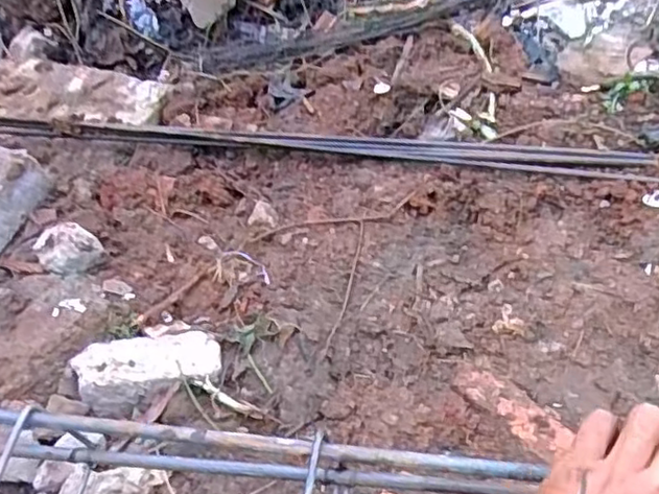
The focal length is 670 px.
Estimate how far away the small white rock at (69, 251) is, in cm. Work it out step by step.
Opposite edges: (32, 248), (105, 249)
Physical size ≈ 9.6 cm
Size in the image = √((105 - 32)² + (249 - 248)²) = 73 px
Distance = focal length × physical size / size in the image = 670 × 9.6 / 73 = 88.1 cm
